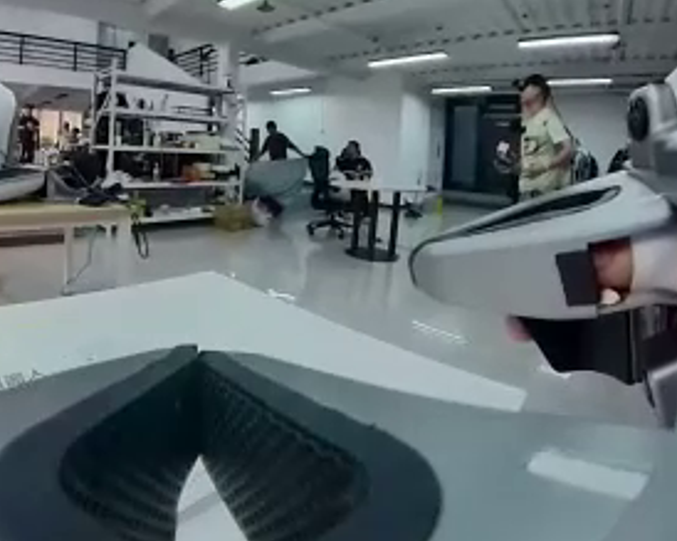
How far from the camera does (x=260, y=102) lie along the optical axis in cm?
588.9

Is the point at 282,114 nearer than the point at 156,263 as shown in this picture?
No

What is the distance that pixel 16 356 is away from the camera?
0.336 metres

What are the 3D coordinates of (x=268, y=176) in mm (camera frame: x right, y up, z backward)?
(-924, 1274, -4998)

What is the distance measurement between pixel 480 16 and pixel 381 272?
3572mm

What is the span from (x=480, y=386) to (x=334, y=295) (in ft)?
8.629

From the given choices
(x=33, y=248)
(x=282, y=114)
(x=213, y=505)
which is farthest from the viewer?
(x=282, y=114)

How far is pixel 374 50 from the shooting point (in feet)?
18.131

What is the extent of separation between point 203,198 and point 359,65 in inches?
131.24

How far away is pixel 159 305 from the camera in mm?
580

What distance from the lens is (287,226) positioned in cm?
533.0

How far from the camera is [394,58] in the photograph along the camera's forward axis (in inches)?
216.02

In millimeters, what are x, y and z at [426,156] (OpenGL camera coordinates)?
(1630, 1946, -6762)

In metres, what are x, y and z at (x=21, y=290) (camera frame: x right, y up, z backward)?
(-2.046, -0.253, -1.920)

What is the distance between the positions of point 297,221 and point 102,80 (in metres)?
3.466

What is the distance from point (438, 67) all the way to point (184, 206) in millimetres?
4897

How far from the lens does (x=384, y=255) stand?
4.314 metres

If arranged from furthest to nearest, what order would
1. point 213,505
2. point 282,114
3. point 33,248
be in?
point 282,114, point 33,248, point 213,505

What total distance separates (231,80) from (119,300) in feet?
16.872

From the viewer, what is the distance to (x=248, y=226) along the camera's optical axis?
5.002 meters

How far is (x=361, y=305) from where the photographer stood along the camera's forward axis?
2.992m

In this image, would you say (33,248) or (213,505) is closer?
(213,505)

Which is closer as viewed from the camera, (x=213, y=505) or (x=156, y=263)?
(x=213, y=505)
